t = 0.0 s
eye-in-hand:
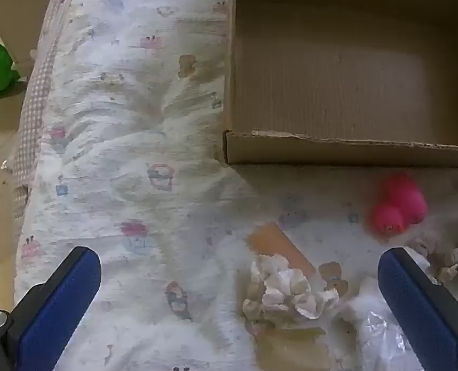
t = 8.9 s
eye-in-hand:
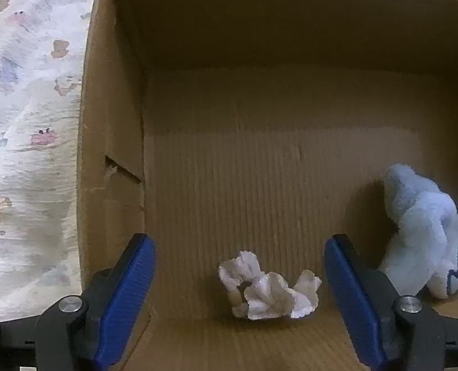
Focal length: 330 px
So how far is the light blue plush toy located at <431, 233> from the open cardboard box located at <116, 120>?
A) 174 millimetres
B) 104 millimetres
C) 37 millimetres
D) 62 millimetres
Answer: A)
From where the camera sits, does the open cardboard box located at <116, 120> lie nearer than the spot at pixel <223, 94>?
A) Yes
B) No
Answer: A)
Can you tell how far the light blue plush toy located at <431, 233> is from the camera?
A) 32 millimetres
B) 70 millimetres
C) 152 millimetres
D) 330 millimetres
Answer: C)
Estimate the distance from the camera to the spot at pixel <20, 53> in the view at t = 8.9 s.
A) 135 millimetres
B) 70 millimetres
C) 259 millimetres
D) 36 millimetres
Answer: C)
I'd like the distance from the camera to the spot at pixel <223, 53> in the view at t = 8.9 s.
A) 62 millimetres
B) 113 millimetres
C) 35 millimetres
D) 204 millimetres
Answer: D)
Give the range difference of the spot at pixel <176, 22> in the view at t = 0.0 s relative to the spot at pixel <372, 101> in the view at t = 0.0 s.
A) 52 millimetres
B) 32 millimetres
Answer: A)
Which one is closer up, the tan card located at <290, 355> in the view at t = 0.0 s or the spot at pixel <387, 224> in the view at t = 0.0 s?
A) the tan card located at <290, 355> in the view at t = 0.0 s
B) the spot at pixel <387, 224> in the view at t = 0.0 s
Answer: A)
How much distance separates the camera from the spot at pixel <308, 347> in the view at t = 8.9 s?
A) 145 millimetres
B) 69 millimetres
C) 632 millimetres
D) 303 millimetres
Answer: A)
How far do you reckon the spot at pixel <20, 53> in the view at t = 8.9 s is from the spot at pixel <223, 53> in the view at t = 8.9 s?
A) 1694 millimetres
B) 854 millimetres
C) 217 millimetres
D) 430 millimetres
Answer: C)
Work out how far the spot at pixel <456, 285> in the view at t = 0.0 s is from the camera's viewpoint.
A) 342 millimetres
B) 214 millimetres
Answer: B)
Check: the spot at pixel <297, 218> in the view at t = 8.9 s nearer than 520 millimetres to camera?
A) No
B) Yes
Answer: B)
